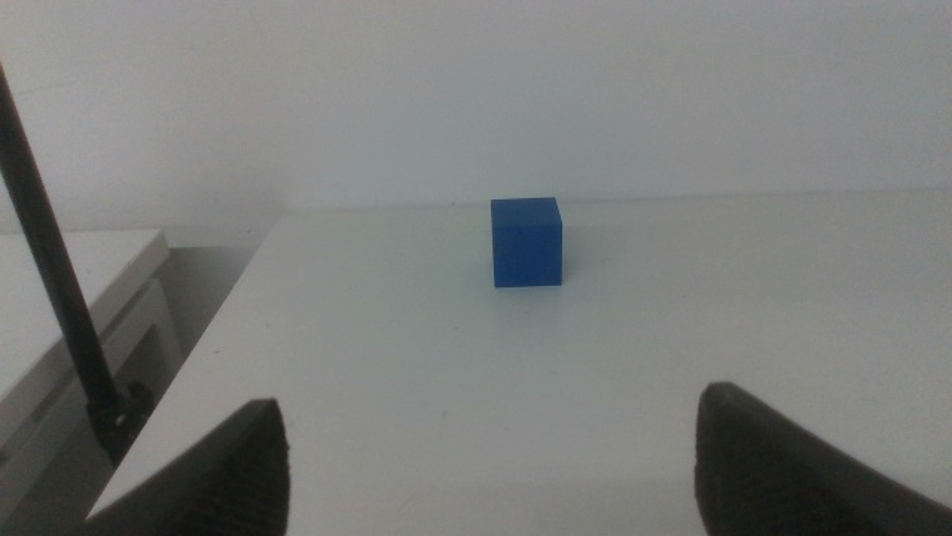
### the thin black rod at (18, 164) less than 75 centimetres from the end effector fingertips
Yes.

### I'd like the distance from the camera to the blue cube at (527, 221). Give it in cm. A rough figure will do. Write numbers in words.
Forty-nine centimetres.

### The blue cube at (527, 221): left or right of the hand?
Right.

